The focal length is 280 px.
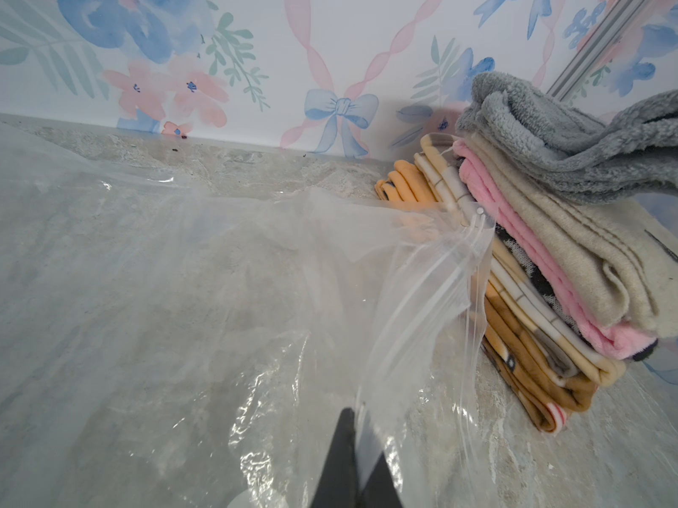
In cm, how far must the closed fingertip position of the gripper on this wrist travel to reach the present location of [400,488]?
21.6

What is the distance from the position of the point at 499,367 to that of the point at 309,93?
485 mm

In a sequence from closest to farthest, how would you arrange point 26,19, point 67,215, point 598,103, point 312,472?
point 312,472 → point 67,215 → point 26,19 → point 598,103

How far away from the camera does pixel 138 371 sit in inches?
9.64

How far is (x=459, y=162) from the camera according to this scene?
1.510ft

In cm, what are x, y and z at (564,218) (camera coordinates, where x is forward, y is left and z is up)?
(32.0, -26.8, 3.9)

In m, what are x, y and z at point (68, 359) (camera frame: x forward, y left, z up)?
(0.237, 0.212, -0.078)

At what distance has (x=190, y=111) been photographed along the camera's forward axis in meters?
0.44

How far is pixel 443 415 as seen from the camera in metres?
0.30

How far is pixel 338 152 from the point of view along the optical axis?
1.921ft

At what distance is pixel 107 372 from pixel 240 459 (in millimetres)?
125

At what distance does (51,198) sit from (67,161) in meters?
0.06

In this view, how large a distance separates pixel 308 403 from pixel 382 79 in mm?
498

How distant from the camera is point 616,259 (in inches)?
11.14

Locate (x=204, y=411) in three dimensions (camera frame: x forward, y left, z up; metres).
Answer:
(0.241, 0.111, -0.122)

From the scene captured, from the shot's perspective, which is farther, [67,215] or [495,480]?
[67,215]

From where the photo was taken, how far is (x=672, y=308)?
0.28 meters

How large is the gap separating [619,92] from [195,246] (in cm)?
83.1

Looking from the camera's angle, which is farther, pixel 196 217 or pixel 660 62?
pixel 660 62

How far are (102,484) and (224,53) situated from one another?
45.4cm

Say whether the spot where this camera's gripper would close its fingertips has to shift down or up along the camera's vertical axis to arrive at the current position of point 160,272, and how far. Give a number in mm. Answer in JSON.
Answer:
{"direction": "up", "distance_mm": 34}

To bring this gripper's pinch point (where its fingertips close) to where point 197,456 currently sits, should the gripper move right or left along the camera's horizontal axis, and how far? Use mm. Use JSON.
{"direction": "left", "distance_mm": 114}

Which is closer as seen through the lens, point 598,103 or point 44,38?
point 44,38

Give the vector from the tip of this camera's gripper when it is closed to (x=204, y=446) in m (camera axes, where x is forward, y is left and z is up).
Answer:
(0.134, 0.111, -0.090)

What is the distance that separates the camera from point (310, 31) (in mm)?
420

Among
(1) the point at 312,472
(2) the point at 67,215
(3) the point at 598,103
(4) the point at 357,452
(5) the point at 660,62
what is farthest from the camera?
(3) the point at 598,103

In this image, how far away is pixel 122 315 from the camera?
0.27m
